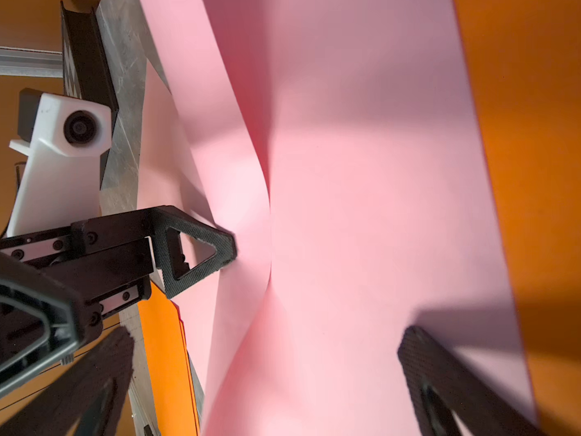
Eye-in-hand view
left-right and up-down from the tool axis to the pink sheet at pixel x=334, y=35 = 2 cm right, 9 cm up
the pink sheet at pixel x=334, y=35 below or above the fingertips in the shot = above
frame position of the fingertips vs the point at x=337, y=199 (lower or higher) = lower
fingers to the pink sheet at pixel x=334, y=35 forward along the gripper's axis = 5 cm
